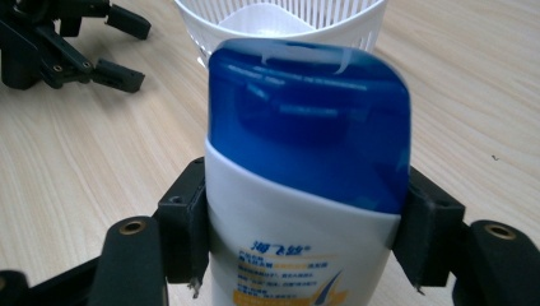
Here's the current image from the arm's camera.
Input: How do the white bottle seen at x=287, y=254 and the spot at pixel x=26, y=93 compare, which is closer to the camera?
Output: the white bottle seen at x=287, y=254
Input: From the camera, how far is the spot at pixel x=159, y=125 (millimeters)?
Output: 256 millimeters
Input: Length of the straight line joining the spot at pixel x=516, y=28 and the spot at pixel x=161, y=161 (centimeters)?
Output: 36.1 centimeters
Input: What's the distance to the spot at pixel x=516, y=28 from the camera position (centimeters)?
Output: 27.1 centimeters
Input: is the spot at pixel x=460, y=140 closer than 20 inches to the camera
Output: yes
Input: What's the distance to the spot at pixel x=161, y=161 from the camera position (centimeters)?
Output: 23.6 centimeters
